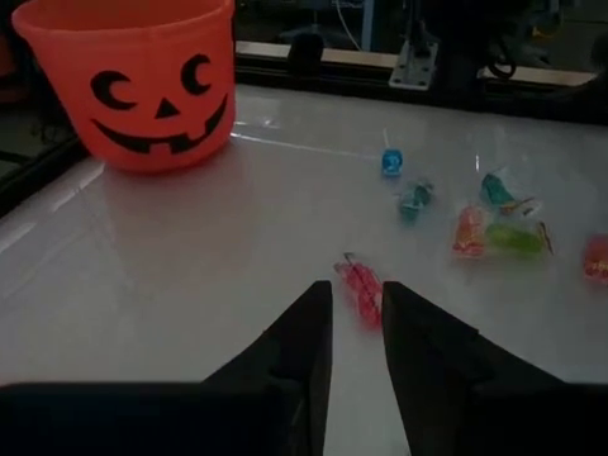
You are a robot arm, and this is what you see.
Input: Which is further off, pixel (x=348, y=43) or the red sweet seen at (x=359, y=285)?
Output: pixel (x=348, y=43)
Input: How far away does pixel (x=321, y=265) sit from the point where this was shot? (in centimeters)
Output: 30.2
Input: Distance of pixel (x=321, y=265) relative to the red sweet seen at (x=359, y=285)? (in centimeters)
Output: 3.7
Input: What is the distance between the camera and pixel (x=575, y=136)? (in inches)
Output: 17.1
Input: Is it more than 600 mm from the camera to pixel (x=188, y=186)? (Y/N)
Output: N
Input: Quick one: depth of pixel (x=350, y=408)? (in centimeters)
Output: 21.9
